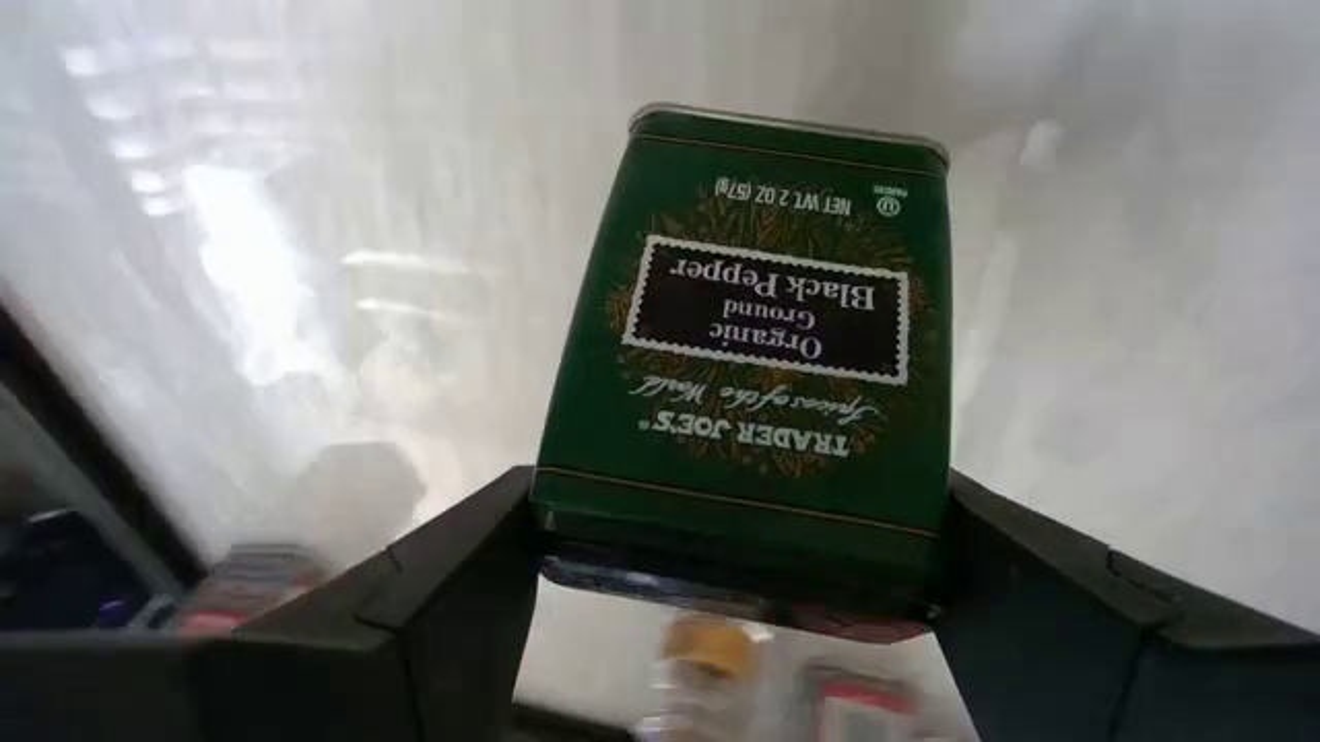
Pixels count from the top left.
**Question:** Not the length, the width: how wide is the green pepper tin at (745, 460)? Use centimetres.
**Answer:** 5

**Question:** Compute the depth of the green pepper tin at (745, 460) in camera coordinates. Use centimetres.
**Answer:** 9

